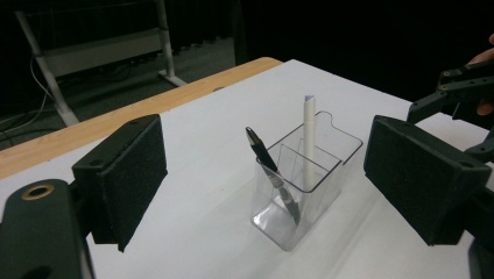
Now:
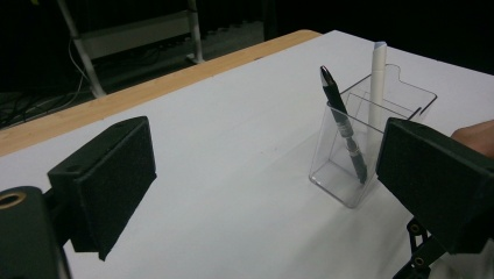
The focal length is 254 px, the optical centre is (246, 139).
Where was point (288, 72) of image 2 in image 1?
[244, 105]
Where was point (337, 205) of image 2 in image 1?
[275, 248]
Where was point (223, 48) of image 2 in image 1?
[195, 64]
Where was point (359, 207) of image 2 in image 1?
[294, 250]
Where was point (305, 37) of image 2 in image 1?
[266, 66]
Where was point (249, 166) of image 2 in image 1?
[196, 209]
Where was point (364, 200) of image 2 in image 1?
[301, 241]
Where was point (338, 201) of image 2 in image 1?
[276, 244]
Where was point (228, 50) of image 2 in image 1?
[201, 66]
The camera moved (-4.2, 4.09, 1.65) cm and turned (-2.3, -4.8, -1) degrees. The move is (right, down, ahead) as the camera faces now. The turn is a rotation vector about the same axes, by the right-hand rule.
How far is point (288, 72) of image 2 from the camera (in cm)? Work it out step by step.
Match in image 1: (244, 105)
Lens distortion: small
Corrected for the turn = (244, 105) rotated by (2.3, 4.8, 1) degrees = (266, 95)
Shift in y = 95 - 72 = 23 px
Pixels from centre = 95 - 139 = -44 px
Depth = (focal length · move down - pixels from centre · move ahead) / shift = (254 · 4.09 - (-44) · 1.65) / 23 = (1038.86 - (-72.6)) / 23 = 1111.46 / 23 = 48.3 cm
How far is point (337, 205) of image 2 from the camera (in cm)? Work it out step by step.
Match in image 1: (275, 248)
Lens distortion: small
Corrected for the turn = (275, 248) rotated by (2.3, 4.8, 1) degrees = (294, 238)
Shift in x = 294 - 337 = -43 px
Pixels from centre = 294 - 246 = 48 px
Depth = (focal length · move right - pixels from centre · move ahead) / shift = (254 · (-4.2) - 48 · 1.65) / (-43) = (-1066.8 - 79.2) / (-43) = -1146 / (-43) = 26.7 cm
